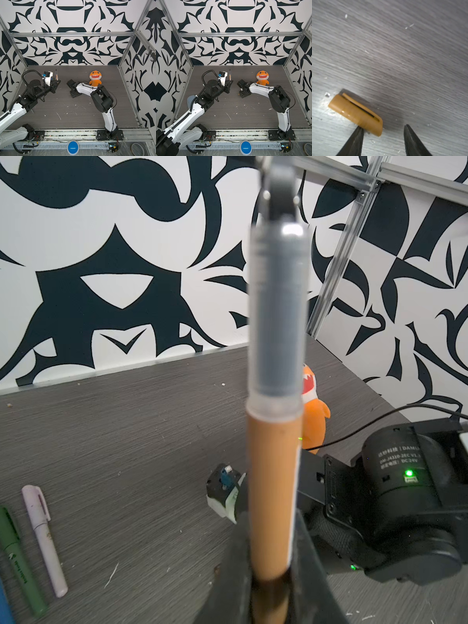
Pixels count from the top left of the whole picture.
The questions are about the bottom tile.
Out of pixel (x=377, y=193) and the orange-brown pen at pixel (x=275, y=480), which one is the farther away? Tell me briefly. It would be pixel (x=377, y=193).
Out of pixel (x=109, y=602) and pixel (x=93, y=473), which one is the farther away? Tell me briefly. It would be pixel (x=93, y=473).
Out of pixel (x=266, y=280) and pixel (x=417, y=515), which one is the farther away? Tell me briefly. It would be pixel (x=417, y=515).
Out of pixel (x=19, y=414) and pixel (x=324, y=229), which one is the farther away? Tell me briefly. It would be pixel (x=324, y=229).
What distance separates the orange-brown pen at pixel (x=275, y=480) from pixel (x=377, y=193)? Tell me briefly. approx 84.5 cm
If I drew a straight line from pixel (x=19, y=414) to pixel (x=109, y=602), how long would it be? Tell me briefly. 30.7 cm or so.
